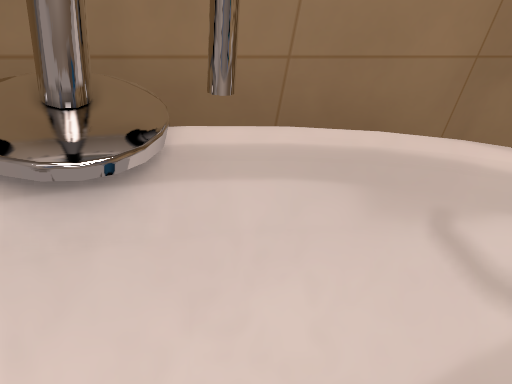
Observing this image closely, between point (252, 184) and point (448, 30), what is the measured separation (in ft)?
1.531

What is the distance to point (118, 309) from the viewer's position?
23.0cm

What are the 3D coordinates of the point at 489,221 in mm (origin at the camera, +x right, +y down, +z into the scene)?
(145, 18, 280)

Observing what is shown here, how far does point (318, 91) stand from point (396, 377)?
1.235 ft

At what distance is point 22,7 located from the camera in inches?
14.99

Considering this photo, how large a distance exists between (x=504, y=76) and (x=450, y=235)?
516 mm

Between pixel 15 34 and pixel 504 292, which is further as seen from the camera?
pixel 15 34

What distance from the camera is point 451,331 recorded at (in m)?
0.271

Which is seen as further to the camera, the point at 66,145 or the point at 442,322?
the point at 442,322

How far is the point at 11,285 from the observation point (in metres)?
0.212

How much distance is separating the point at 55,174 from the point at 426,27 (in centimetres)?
52.2

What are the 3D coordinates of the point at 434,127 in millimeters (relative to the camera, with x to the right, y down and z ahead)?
(273, -99, 689)

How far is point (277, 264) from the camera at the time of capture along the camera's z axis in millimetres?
260

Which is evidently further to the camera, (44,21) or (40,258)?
(40,258)

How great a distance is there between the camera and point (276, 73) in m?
0.519

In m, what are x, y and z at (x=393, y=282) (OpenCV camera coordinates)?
(0.083, 0.055, 0.273)

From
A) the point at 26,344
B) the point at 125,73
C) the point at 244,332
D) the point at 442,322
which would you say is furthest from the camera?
the point at 125,73

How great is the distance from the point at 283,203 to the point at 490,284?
0.140 metres

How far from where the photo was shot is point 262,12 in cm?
46.8

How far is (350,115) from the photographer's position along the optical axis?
605 millimetres

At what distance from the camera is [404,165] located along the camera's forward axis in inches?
10.41

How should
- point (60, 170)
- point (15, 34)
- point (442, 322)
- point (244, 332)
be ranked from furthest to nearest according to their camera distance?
1. point (15, 34)
2. point (442, 322)
3. point (244, 332)
4. point (60, 170)

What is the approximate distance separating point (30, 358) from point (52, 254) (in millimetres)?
49
